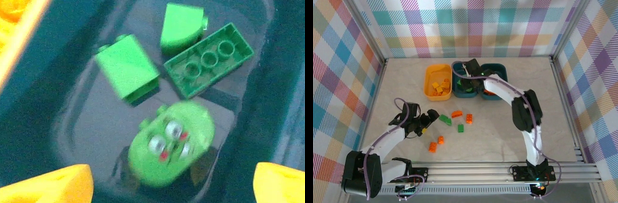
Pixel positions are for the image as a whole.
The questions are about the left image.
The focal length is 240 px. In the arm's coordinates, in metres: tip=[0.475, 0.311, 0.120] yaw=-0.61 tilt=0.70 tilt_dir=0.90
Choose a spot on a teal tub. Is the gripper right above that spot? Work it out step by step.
Teal tub: pixel (292, 32)
Where the gripper would land: (167, 163)
Gap right in the image ≈ 0.088 m
Gap up in the image ≈ 0.088 m
Image right, in the arm's axes = (cos(yaw), sin(yaw)) = (cos(-0.61), sin(-0.61)) = (0.820, -0.573)
Image up, in the arm's axes = (-sin(yaw), cos(yaw)) = (0.573, 0.820)
Move = gap right × image right + gap up × image up = 0.088 × (0.820, -0.573) + 0.088 × (0.573, 0.820) = (0.123, 0.022) m
Goal = tip + move = (0.475, 0.311) + (0.123, 0.022) = (0.598, 0.333) m
Distance to move = √(0.123² + 0.022²) = 0.125 m
Lined up (within 0.02 m)? 0.125 ≥ 0.02, so no
